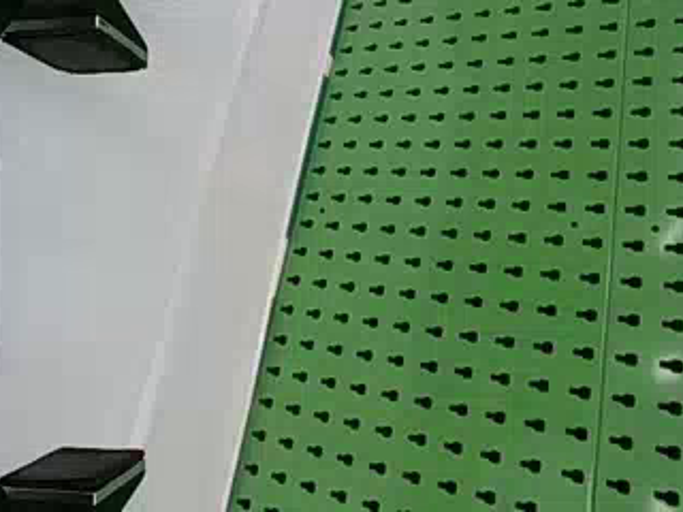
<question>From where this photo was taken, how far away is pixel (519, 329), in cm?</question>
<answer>Looks like 60 centimeters.</answer>
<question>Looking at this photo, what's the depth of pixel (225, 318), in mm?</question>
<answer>672 millimeters.</answer>
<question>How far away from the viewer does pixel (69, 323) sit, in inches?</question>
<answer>Pixel (69, 323) sits about 19 inches away.</answer>
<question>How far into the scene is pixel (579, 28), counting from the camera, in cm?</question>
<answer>Looks like 70 centimeters.</answer>
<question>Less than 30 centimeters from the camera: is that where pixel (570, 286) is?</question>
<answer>no</answer>
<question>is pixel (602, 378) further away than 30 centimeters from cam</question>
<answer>yes</answer>
